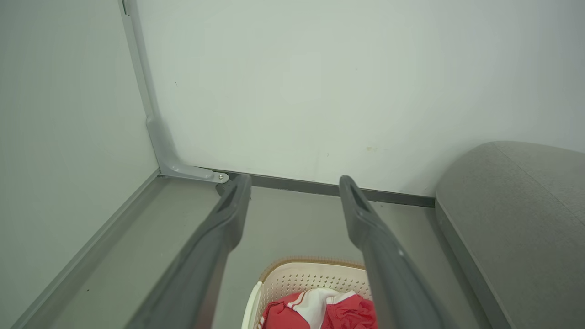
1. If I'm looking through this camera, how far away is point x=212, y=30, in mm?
496 mm
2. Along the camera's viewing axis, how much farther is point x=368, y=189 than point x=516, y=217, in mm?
319 mm
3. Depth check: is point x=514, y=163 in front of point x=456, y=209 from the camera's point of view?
yes
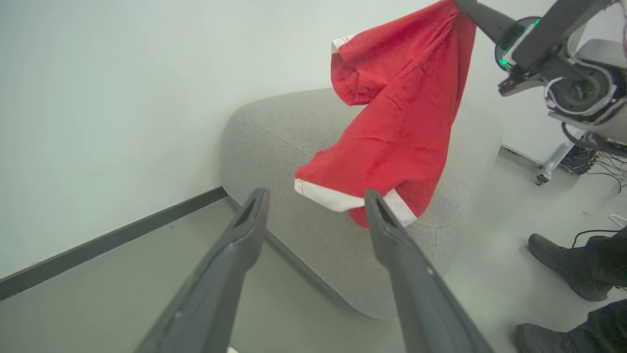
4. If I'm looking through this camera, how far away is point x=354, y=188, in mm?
290 mm
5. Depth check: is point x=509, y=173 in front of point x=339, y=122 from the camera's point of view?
no
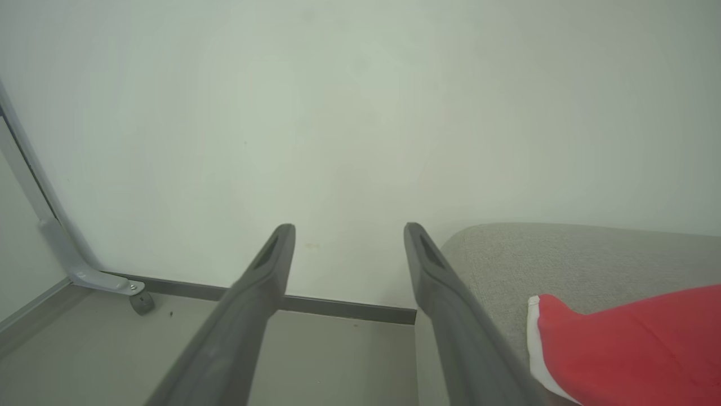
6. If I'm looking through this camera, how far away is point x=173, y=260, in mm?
660 mm
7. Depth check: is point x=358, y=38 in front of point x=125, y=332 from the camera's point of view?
yes
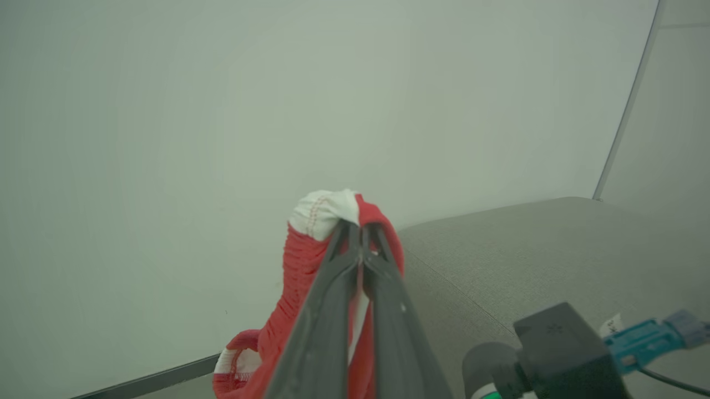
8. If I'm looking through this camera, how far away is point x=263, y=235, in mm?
600 mm
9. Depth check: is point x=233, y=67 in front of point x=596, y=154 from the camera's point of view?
yes
